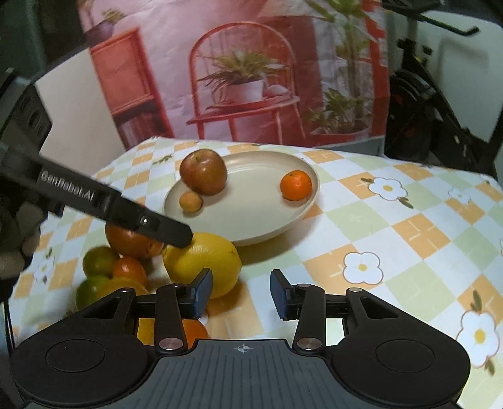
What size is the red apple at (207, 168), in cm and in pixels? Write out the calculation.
True size ≈ 5.7 cm
Endpoints: (189, 187), (220, 156)
Size in the image = √((220 - 189)² + (187 - 156)²) = 44 px
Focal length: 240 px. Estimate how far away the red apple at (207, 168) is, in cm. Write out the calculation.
Distance = focal length · true size / size in the image = 240 · 5.7 / 44 = 31.1 cm
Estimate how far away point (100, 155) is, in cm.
109.1
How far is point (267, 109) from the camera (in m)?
0.867
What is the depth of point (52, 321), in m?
0.199
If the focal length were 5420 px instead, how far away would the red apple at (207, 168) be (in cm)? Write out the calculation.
Distance = focal length · true size / size in the image = 5420 · 5.7 / 44 = 702.1 cm
